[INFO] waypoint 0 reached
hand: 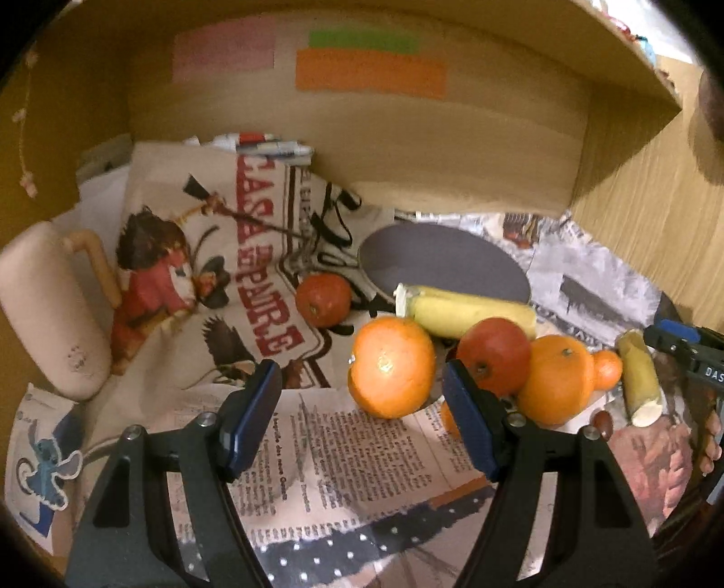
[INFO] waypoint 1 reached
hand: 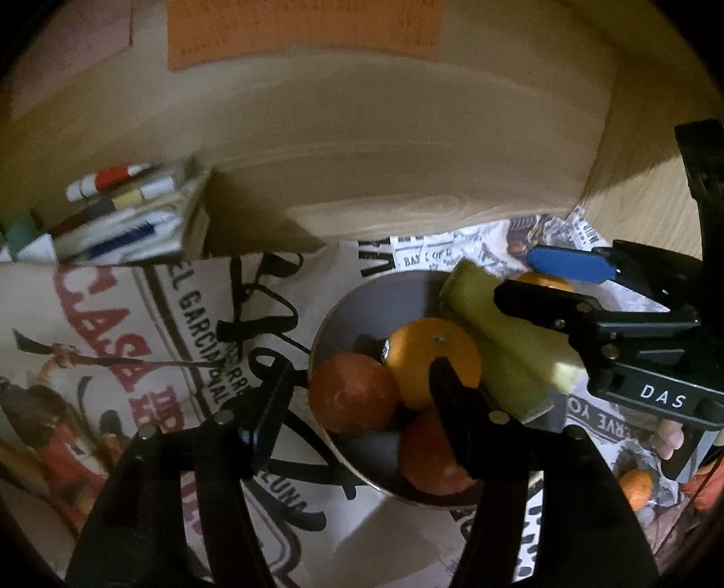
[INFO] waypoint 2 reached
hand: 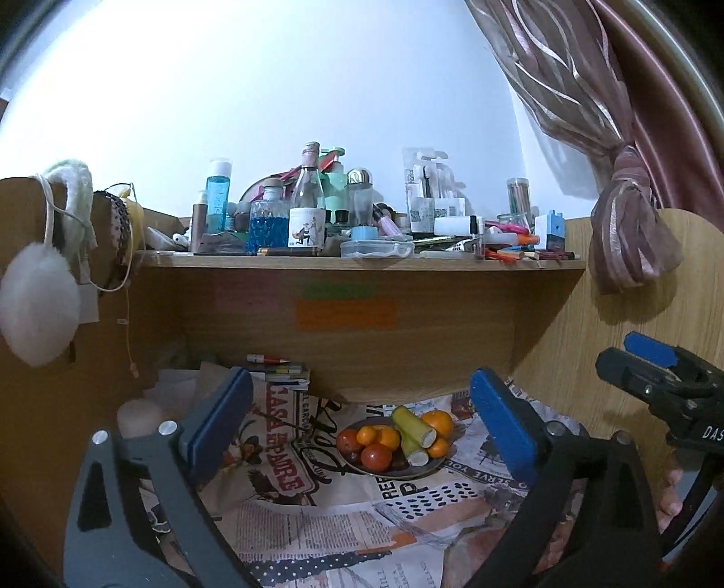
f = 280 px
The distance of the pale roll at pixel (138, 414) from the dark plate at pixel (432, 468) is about 44 centimetres.
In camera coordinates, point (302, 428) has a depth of 45 centimetres.
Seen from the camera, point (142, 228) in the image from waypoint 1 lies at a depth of 10 centimetres.
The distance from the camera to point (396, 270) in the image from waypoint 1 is 28 centimetres.
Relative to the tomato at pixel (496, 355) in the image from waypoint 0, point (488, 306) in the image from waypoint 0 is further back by 4 centimetres.
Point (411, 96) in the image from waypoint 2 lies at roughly 54 centimetres from the camera.
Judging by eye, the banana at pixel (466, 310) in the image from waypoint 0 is 18 centimetres from the camera.
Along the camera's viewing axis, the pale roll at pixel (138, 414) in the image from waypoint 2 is 26 centimetres out.
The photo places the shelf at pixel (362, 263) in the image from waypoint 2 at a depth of 34 centimetres.
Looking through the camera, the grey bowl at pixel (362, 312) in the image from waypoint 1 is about 21 centimetres away.
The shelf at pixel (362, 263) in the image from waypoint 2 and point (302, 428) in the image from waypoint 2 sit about 32 centimetres from each other.
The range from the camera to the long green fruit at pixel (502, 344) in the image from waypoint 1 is 15 centimetres.
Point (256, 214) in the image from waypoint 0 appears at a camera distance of 25 centimetres.
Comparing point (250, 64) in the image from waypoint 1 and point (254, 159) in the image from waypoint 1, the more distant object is point (254, 159) in the image from waypoint 1.
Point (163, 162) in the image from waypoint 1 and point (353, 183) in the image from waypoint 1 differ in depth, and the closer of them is point (163, 162) in the image from waypoint 1.
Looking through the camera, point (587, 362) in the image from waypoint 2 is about 38 centimetres away.
